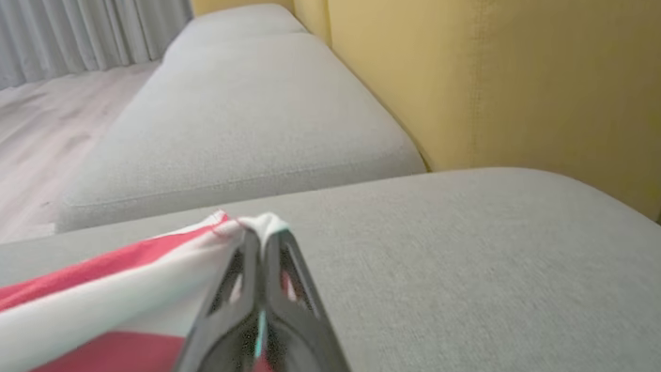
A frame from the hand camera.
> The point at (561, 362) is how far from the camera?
Depth: 0.283m.
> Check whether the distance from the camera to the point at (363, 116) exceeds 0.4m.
Yes.
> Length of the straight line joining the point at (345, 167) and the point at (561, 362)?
Best guess: 0.414m.
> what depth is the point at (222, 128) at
The camera is 0.744m from the point at (222, 128).
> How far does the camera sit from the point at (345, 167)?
The depth is 0.660m.
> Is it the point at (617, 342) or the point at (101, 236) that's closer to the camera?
It's the point at (617, 342).
